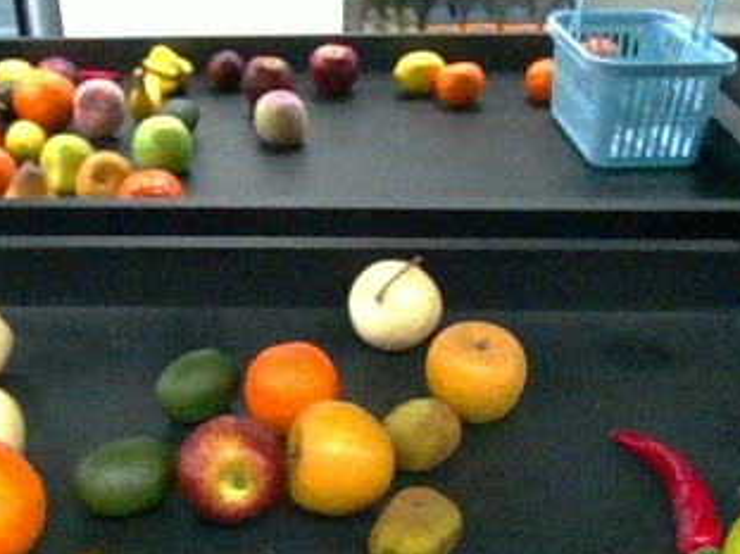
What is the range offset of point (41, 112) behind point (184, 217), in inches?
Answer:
13.8 in
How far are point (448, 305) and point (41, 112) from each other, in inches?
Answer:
29.7 in
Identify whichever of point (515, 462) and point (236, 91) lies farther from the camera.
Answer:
point (236, 91)
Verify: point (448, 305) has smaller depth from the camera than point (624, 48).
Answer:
yep
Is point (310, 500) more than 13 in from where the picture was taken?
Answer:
yep
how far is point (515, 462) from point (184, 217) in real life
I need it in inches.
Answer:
19.0 in
